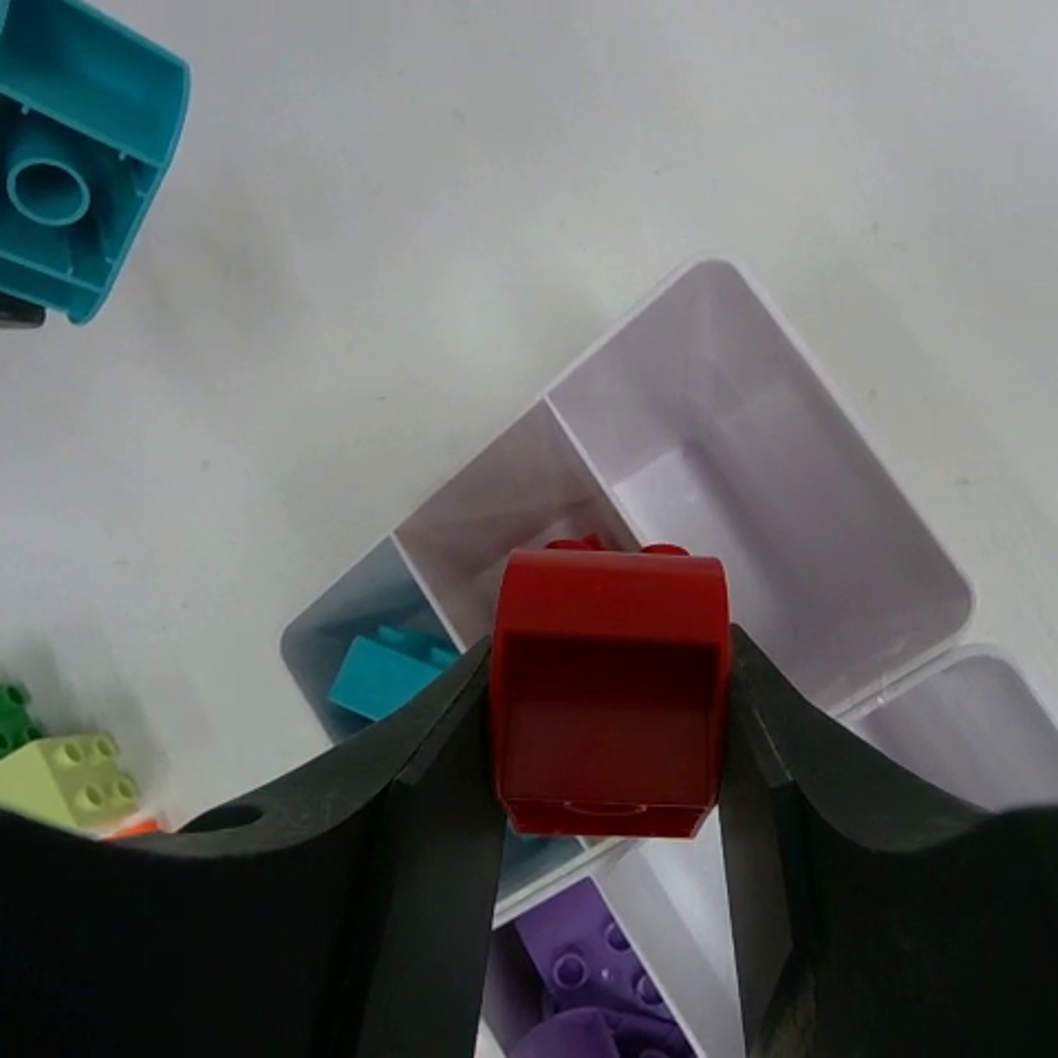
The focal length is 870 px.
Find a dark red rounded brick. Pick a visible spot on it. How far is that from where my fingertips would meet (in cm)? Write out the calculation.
Where the fingertips would meet: pixel (615, 648), depth ≈ 14.9 cm
Dark red rounded brick: pixel (609, 662), depth ≈ 12.0 cm
Ahead = object depth − fingertip depth = 12.0 − 14.9 = -2.9 cm
Right of the fingertips ≈ 0.0 cm
Down from the fingertips ≈ -0.2 cm
Straight-line distance = √(ahead² + right² + down²) = √((-2.9)² + 0.0² + (-0.2)²) = 2.9 cm
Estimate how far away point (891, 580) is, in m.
0.200
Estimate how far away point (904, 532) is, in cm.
18.0
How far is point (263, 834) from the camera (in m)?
0.067
